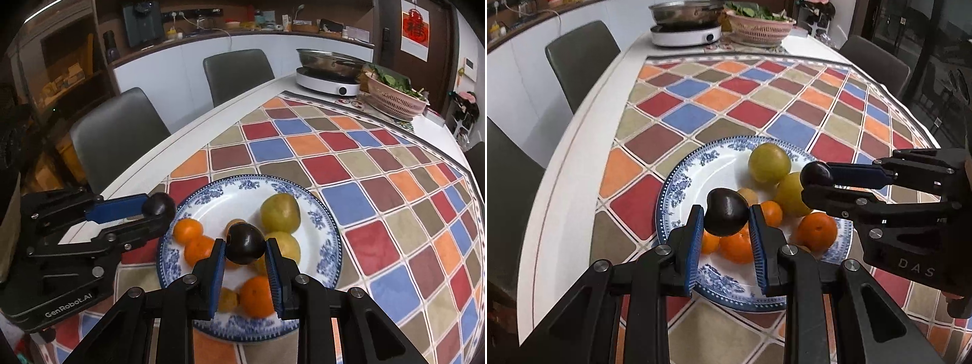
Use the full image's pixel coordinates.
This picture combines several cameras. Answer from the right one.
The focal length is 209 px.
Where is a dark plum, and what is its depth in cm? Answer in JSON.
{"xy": [727, 212], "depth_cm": 11.3}
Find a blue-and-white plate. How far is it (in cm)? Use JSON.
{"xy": [691, 178], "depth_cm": 24.1}
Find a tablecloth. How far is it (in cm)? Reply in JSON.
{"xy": [745, 97], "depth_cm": 39.0}
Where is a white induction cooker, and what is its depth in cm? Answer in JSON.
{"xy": [686, 34], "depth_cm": 54.8}
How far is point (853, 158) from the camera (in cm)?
29.1
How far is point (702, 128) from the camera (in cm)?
31.9
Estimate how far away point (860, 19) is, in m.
1.246
